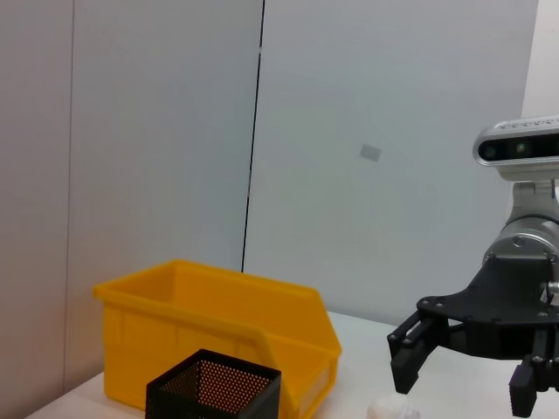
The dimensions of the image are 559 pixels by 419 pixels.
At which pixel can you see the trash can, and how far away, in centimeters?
[219,335], 46.4 centimeters

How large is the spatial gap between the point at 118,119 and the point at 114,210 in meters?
0.101

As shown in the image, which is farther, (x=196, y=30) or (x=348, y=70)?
(x=348, y=70)

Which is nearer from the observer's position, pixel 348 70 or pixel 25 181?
pixel 25 181

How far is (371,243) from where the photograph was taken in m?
0.840

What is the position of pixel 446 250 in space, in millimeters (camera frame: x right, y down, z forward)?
(262, 60, 806)

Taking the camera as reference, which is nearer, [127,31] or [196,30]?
[127,31]

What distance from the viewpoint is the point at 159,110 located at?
25.19 inches

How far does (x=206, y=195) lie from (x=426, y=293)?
1.209ft

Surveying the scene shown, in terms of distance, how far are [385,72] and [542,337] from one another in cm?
59.5

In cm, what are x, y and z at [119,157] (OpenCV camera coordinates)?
(-16.9, -5.9, 58.7)

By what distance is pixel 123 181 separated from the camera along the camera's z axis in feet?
1.968

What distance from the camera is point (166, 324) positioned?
0.488 m

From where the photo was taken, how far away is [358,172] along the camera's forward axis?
83.2 cm

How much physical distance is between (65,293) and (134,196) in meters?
0.136

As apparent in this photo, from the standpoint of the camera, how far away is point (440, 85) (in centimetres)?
77.7

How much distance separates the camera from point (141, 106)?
2.001 feet

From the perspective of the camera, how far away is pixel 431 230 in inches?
31.82
